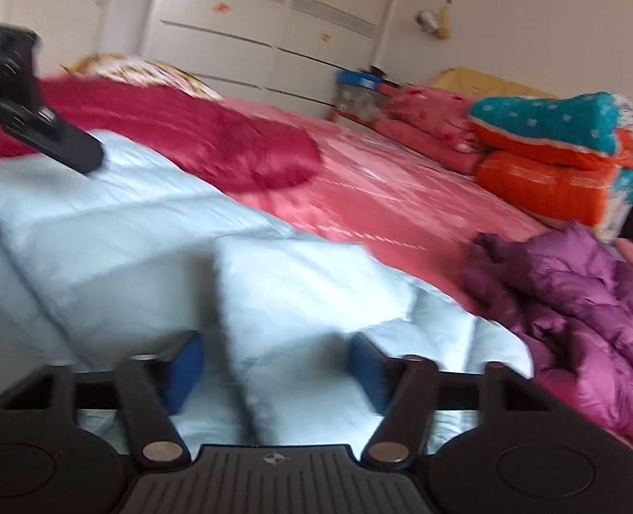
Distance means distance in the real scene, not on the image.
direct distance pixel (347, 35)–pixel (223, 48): 0.88 meters
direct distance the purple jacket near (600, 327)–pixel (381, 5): 2.77 meters
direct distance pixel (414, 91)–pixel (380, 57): 1.08 meters
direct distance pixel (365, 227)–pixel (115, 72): 0.73 meters
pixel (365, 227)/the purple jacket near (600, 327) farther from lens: Pixel (365, 227)
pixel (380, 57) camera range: 2.48 meters
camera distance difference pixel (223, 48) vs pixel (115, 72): 1.27 meters
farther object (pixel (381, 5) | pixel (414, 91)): Pixel (381, 5)
